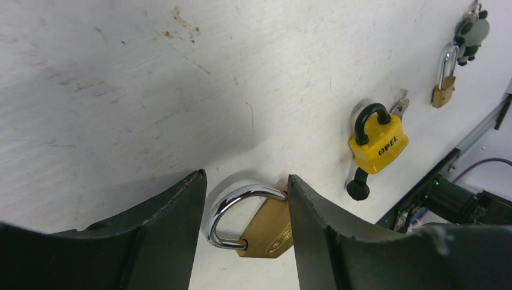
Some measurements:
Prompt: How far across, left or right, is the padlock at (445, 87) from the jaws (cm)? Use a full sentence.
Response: Measured left/right from the fingertips, the padlock at (445, 87) sits 22.0 cm right.

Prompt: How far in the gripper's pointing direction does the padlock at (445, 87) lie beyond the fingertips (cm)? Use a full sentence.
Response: Along the tool axis, the padlock at (445, 87) sits beyond the tool tip by 16.0 cm.

